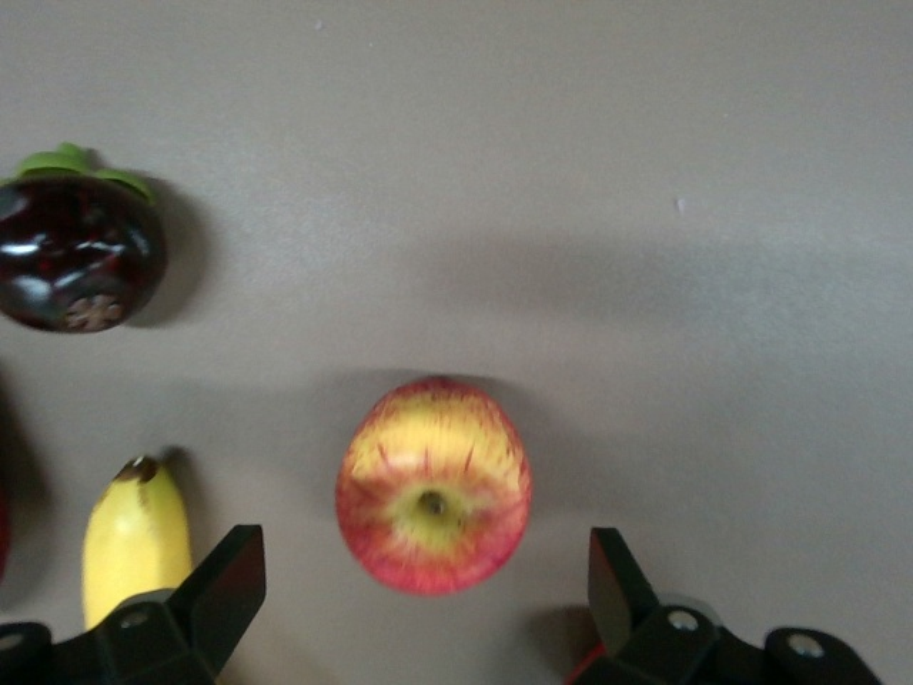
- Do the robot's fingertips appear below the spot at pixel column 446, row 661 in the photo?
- No.
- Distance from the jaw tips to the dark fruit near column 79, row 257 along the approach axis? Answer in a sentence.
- Measured along the approach axis, the fingertips are short of the dark fruit near column 79, row 257 by 28 mm.
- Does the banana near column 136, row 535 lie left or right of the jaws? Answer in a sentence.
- Relative to the end effector, the banana near column 136, row 535 falls on the left.
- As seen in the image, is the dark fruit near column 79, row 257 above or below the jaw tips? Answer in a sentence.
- The dark fruit near column 79, row 257 appears above the jaw tips in the image.
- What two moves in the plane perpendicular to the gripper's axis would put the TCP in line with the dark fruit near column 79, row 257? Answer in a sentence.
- To line the gripper up with the dark fruit near column 79, row 257 in its own frame, it should move 118 mm left and 91 mm up.
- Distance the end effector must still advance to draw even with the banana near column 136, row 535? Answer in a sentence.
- The banana near column 136, row 535 lies ahead of the gripper tips, along the gripper axis, by 52 mm.
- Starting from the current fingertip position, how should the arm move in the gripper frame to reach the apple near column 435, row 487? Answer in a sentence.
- Your fingertips get to the apple near column 435, row 487 if you move the hand 2 mm right, 15 mm up and 19 mm forward.
